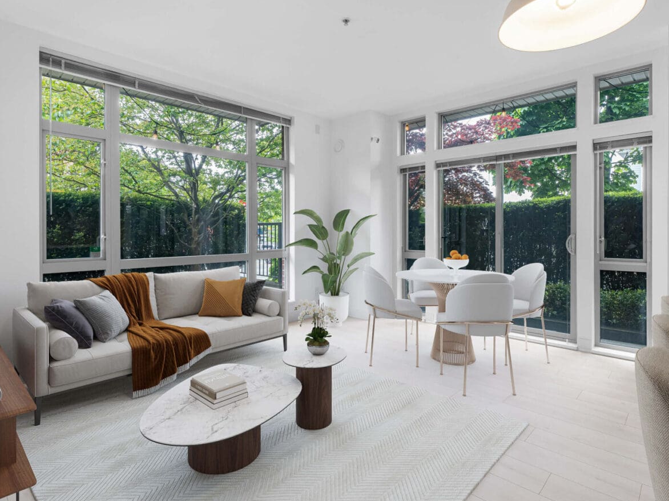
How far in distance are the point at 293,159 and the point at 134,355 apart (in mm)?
3226

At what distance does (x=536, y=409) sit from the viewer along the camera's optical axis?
9.10ft

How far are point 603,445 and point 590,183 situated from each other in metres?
2.57

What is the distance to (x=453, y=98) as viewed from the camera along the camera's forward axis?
4.86 m

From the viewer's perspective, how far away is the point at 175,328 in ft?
10.6

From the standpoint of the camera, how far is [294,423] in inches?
102

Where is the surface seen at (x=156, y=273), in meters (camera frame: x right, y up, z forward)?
(-1.69, -0.22, 3.88)

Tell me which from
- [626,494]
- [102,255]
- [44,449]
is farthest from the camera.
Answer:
[102,255]

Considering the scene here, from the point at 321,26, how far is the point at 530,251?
3.15 metres

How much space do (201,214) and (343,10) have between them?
2.58 metres

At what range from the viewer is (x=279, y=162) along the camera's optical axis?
5227 mm

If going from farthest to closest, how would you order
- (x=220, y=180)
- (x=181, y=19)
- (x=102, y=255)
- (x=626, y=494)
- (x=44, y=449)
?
(x=220, y=180), (x=102, y=255), (x=181, y=19), (x=44, y=449), (x=626, y=494)

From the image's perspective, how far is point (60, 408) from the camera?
277 centimetres

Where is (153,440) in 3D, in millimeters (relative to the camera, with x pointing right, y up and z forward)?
(-777, -812, 1778)

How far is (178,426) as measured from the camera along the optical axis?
1.90 m

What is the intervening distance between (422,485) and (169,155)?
3.75 metres

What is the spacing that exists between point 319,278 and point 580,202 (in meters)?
3.23

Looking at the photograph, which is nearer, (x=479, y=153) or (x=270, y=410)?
(x=270, y=410)

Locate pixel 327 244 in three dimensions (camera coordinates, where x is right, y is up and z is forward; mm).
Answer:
(-99, 87, 5672)

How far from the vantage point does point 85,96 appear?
3.62 meters

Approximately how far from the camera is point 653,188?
11.6ft

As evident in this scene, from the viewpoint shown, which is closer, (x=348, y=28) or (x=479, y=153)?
(x=348, y=28)

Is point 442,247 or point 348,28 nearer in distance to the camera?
point 348,28
